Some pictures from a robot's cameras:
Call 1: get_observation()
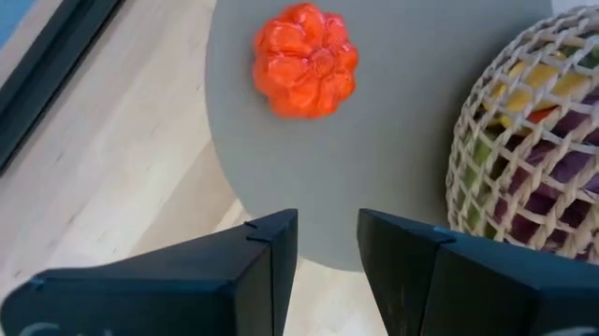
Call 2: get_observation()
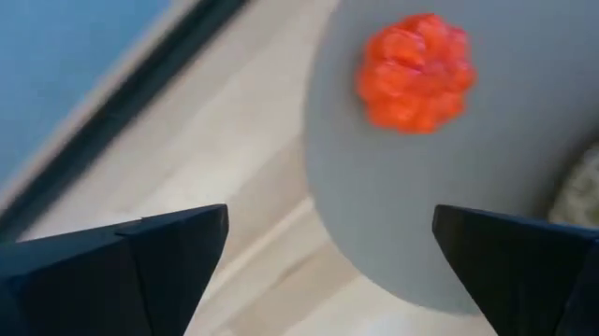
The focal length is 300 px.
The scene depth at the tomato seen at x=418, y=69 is 7.5in.
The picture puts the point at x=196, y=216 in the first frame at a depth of 9.9in.
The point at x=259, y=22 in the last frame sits 8.9in from the camera.
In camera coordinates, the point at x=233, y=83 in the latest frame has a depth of 9.3in.
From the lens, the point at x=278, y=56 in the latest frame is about 9.2in away.
